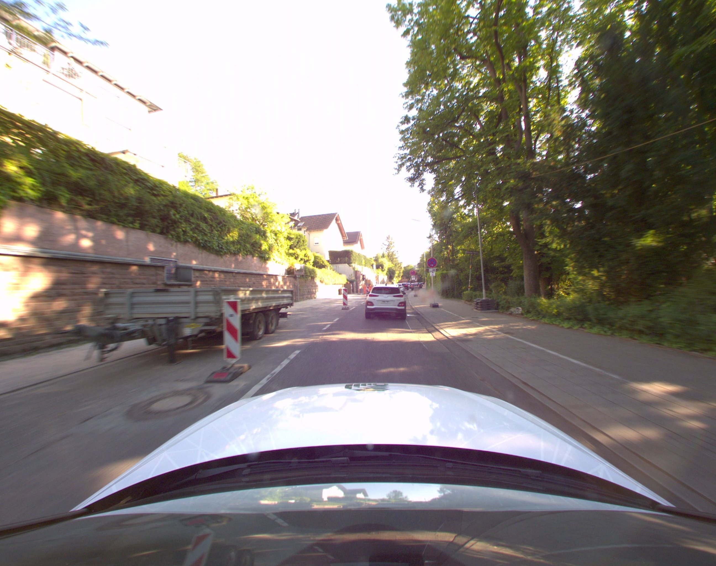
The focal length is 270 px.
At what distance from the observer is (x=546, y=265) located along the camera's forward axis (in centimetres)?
1578

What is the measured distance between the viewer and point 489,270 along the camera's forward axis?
29488mm

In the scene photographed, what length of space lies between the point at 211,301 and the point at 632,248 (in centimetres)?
942

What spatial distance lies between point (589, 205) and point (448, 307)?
9.03m

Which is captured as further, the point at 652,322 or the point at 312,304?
the point at 312,304

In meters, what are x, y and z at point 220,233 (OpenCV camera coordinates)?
(-8.09, -2.71, 15.25)

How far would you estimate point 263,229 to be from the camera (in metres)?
20.9

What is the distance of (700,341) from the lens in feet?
15.8

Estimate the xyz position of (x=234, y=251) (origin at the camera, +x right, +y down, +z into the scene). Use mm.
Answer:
(-7659, -1766, 16005)

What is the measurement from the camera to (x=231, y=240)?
1578 centimetres

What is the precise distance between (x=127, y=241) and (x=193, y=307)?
6.47 meters

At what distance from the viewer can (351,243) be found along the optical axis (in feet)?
224

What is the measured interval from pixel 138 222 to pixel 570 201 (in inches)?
558

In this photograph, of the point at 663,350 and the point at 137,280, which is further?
the point at 137,280

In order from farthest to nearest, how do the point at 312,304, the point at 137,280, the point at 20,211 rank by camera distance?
the point at 312,304
the point at 137,280
the point at 20,211

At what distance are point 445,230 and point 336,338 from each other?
945 inches

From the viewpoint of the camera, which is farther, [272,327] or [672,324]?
[272,327]

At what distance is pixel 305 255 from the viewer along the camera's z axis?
37.9m

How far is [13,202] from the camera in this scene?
21.1 feet

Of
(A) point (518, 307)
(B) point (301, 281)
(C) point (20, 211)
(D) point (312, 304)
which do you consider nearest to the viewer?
(C) point (20, 211)

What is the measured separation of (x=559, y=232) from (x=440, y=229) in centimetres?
1917

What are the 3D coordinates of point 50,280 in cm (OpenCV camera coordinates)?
(-774, -2, 663)

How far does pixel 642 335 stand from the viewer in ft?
18.6
